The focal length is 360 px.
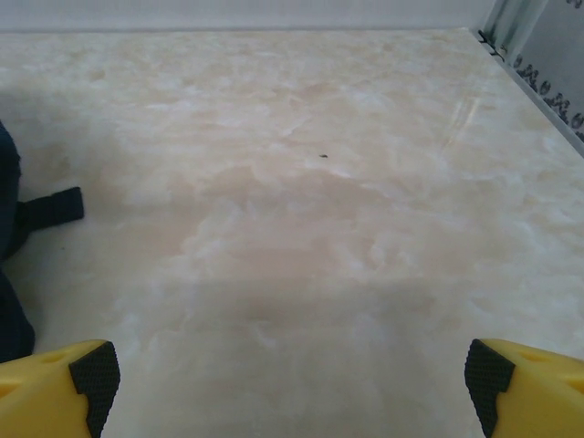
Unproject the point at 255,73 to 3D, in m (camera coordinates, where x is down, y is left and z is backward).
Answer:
(-0.133, 0.032, -0.318)

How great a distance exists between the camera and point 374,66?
1.098 feet

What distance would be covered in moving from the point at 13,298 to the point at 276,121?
19.6 cm

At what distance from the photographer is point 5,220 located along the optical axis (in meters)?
0.158

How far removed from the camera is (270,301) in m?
0.181

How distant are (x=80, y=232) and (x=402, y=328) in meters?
0.182

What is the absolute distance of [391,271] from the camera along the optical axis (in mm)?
194

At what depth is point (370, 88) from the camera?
309 millimetres

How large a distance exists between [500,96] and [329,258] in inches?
9.32

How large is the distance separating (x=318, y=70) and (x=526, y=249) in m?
0.224

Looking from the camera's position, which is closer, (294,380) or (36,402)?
(36,402)

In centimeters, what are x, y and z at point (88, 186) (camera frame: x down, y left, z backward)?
(-2.3, 12.9, -22.5)

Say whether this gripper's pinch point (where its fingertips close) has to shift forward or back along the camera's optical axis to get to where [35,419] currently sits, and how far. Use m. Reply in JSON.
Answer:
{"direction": "back", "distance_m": 0.027}

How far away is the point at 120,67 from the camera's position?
0.317 m

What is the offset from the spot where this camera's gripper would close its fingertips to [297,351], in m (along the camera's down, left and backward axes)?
(0.024, -0.002, -0.072)

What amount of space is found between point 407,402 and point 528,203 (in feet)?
0.519

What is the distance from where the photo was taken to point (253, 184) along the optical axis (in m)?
0.231

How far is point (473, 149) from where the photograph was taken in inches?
10.35

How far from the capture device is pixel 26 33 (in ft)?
1.150

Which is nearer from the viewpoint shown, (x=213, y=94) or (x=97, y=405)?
(x=97, y=405)

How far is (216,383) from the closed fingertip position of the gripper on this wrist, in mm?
78

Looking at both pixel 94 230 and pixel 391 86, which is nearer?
pixel 94 230

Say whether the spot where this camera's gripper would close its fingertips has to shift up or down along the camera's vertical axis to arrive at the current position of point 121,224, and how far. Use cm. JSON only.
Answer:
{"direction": "up", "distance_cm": 3.5}

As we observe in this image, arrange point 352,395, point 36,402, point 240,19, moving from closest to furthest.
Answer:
point 36,402
point 352,395
point 240,19

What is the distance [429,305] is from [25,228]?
22.6 centimetres

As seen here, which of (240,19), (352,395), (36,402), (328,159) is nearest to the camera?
(36,402)

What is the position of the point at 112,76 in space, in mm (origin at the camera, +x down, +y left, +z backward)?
(-127, 155, -307)
